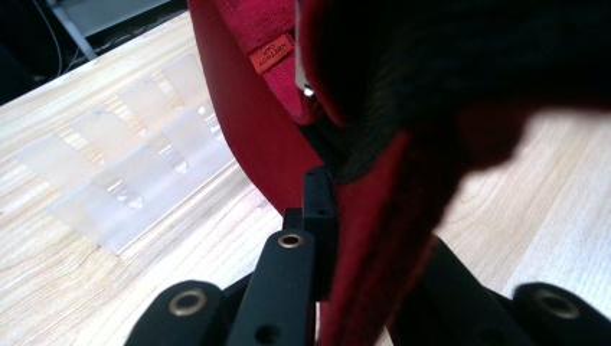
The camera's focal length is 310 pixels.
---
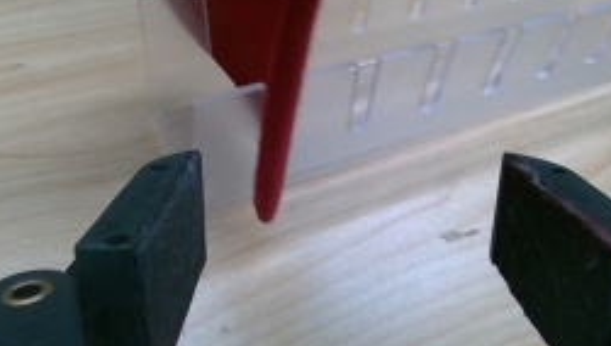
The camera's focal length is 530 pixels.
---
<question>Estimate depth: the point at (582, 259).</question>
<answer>Depth: 0.078 m.</answer>
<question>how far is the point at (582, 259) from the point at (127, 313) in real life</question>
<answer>My estimate is 0.066 m.</answer>
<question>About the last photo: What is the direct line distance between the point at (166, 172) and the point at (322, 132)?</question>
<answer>roughly 0.187 m</answer>
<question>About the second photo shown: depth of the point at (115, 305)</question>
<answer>0.071 m.</answer>
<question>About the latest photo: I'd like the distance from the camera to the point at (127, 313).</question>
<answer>Its depth is about 0.072 m.</answer>
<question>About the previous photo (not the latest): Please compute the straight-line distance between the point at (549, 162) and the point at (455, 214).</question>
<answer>0.092 m</answer>
